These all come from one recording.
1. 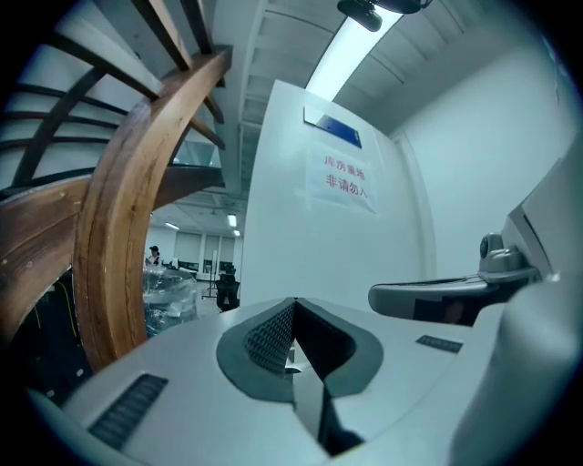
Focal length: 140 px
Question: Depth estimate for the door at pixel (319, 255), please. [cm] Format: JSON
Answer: {"result_cm": 34.4}

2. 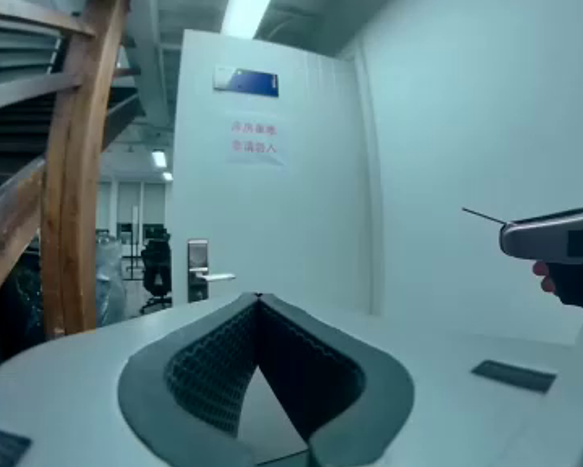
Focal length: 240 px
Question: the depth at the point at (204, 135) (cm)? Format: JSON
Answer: {"result_cm": 77.5}

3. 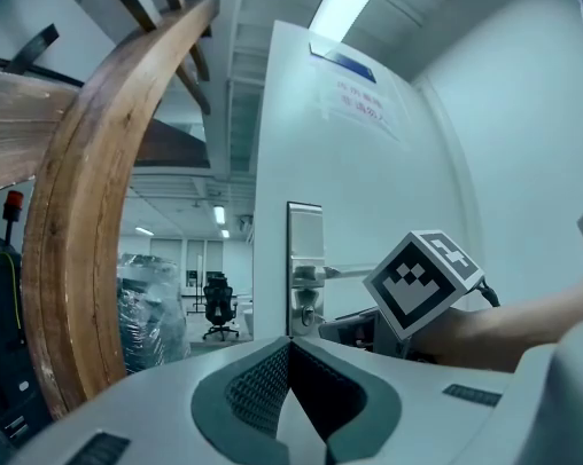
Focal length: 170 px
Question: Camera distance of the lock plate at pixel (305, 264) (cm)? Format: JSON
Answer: {"result_cm": 29.6}

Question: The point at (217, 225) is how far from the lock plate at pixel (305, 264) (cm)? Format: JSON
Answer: {"result_cm": 327.9}

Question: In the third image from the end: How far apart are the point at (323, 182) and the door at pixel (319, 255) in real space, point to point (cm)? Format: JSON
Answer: {"result_cm": 21.0}

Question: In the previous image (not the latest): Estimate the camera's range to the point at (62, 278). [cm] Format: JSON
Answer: {"result_cm": 58.0}

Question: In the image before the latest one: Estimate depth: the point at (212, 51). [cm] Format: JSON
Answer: {"result_cm": 74.7}

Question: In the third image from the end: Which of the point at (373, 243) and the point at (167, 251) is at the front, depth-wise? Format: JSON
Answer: {"result": "point at (373, 243)"}

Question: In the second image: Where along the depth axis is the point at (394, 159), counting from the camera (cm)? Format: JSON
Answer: {"result_cm": 96.3}

